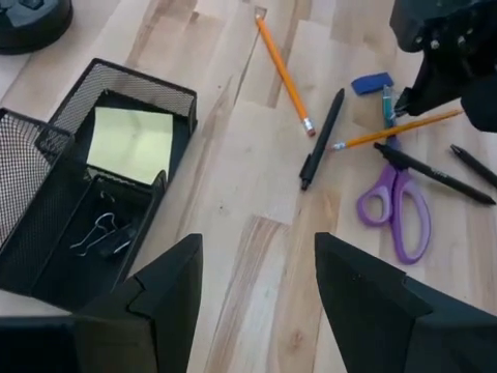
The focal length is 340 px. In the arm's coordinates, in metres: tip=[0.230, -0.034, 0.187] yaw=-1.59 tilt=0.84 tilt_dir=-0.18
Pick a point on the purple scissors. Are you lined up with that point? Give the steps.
Purple scissors: pixel (395, 185)
Where the gripper would land, going straight down: (201, 315)
Error right in the image ≈ 0.193 m
Error up in the image ≈ 0.127 m
Image right, in the arm's axes = (cos(yaw), sin(yaw)) = (cos(-1.59), sin(-1.59)) = (-0.019, -1.000)
Image up, in the arm's axes = (-sin(yaw), cos(yaw)) = (1.000, -0.019)
Move = error right * image right + error up * image up = 0.193 * (-0.019, -1.000) + 0.127 * (1.000, -0.019) = (0.123, -0.195) m
Goal = tip + move = (0.230, -0.034) + (0.123, -0.195) = (0.353, -0.229) m
Length of the move = sqrt(0.123^2 + (-0.195)^2) = 0.231 m
Lined up (within 0.02 m)? 0.231 >= 0.02, so no
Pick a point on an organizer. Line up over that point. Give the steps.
Organizer: pixel (50, 191)
Where the gripper would land, going straight down: (201, 315)
Error right in the image ≈ -0.121 m
Error up in the image ≈ 0.078 m
Image right, in the arm's axes = (cos(yaw), sin(yaw)) = (cos(-1.59), sin(-1.59)) = (-0.019, -1.000)
Image up, in the arm's axes = (-sin(yaw), cos(yaw)) = (1.000, -0.019)
Move = error right * image right + error up * image up = -0.121 * (-0.019, -1.000) + 0.078 * (1.000, -0.019) = (0.080, 0.120) m
Goal = tip + move = (0.230, -0.034) + (0.080, 0.120) = (0.310, 0.086) m
Length of the move = sqrt(0.080^2 + 0.120^2) = 0.144 m
Lined up to begin with (within 0.02 m)? 0.144 >= 0.02, so no
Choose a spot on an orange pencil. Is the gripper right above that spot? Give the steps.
Orange pencil: pixel (265, 34)
Where the gripper would land, going straight down: (201, 315)
Error right in the image ≈ 0.063 m
Error up in the image ≈ 0.323 m
Image right, in the arm's axes = (cos(yaw), sin(yaw)) = (cos(-1.59), sin(-1.59)) = (-0.019, -1.000)
Image up, in the arm's axes = (-sin(yaw), cos(yaw)) = (1.000, -0.019)
Move = error right * image right + error up * image up = 0.063 * (-0.019, -1.000) + 0.323 * (1.000, -0.019) = (0.322, -0.069) m
Goal = tip + move = (0.230, -0.034) + (0.322, -0.069) = (0.552, -0.103) m
Length of the move = sqrt(0.322^2 + (-0.069)^2) = 0.329 m
Lined up (within 0.02 m)? 0.329 >= 0.02, so no
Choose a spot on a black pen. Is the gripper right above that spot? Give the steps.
Black pen: pixel (397, 156)
Where the gripper would land, going straight down: (201, 315)
Error right in the image ≈ 0.197 m
Error up in the image ≈ 0.158 m
Image right, in the arm's axes = (cos(yaw), sin(yaw)) = (cos(-1.59), sin(-1.59)) = (-0.019, -1.000)
Image up, in the arm's axes = (-sin(yaw), cos(yaw)) = (1.000, -0.019)
Move = error right * image right + error up * image up = 0.197 * (-0.019, -1.000) + 0.158 * (1.000, -0.019) = (0.154, -0.200) m
Goal = tip + move = (0.230, -0.034) + (0.154, -0.200) = (0.384, -0.234) m
Length of the move = sqrt(0.154^2 + (-0.200)^2) = 0.252 m
Lined up (within 0.02 m)? 0.252 >= 0.02, so no
